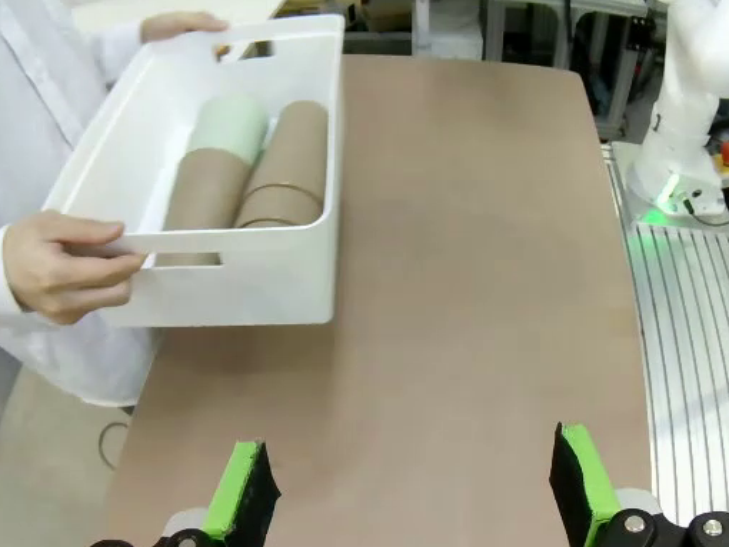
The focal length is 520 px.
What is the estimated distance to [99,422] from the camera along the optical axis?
1494mm

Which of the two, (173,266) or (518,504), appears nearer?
(173,266)

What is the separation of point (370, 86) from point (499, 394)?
64.5 centimetres

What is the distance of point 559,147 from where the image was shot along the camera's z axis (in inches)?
31.94

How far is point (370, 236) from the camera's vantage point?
713mm

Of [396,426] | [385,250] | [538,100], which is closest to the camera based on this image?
[396,426]

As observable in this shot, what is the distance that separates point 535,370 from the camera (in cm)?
56.9

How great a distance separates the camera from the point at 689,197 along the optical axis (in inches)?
34.02

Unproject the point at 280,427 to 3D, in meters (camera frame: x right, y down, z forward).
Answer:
(-0.092, 0.169, 0.548)

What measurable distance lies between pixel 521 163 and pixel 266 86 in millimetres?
414

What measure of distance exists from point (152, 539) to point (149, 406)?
163mm

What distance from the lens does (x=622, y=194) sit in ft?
3.058

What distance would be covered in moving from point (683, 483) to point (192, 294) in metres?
0.669

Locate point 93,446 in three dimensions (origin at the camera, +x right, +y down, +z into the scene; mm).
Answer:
(-868, 549, 1442)

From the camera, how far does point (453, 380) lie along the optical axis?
1.867 ft

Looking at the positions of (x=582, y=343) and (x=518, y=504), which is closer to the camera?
(x=518, y=504)

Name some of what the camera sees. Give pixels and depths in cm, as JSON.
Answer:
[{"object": "mint green cup", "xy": [232, 127], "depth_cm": 54.2}]

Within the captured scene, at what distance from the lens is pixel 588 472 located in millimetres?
103
